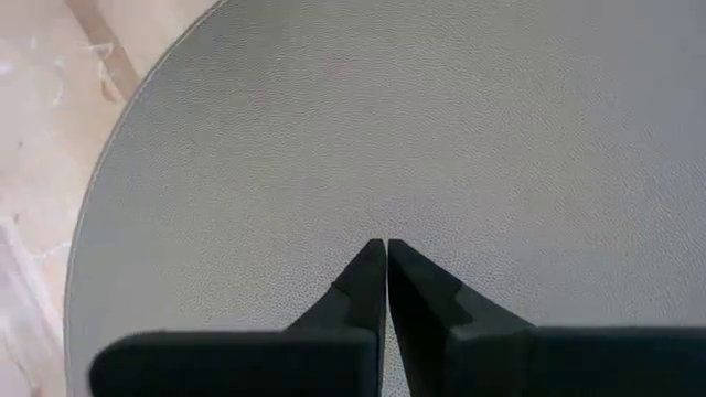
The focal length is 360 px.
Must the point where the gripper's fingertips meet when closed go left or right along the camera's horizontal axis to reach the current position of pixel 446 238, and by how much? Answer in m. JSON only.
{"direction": "right", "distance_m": 0.032}

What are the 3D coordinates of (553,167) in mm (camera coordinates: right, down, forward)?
(91, -14, 161)

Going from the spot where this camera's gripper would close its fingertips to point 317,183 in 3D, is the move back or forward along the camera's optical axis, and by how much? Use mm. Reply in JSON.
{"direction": "forward", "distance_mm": 64}

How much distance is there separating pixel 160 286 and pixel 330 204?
0.093 m

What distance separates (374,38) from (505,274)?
131 millimetres

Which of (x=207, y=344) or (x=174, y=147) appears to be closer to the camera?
(x=207, y=344)

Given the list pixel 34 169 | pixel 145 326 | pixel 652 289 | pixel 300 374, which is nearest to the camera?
pixel 300 374

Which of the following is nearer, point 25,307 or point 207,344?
point 207,344

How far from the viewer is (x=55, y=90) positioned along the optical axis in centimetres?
20.4

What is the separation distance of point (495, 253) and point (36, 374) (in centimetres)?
23.2

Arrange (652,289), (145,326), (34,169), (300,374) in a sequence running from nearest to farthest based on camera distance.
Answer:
(300,374) → (652,289) → (145,326) → (34,169)

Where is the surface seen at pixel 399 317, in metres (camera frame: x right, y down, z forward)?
(0.011, 0.028, 0.084)

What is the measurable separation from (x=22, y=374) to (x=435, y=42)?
26.6 cm

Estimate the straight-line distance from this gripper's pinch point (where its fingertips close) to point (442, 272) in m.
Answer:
0.030

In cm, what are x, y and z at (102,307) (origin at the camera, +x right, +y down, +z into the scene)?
(-12.6, 5.4, 17.7)

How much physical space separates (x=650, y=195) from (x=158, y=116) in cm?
24.1

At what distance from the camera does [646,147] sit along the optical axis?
0.516 feet

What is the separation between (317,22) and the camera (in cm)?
18.8

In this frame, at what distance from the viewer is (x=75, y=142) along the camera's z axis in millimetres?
197

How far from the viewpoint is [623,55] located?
0.543 feet

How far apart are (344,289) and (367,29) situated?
15.4 cm

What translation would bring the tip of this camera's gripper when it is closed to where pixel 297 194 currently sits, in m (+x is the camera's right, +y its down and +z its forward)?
(-0.037, -0.021, 0.064)

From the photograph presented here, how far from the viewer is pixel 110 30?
206 mm

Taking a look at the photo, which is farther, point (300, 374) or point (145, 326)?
point (145, 326)

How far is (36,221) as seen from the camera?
0.192 metres

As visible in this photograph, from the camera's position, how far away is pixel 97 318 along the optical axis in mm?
177

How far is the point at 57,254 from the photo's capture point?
187 mm
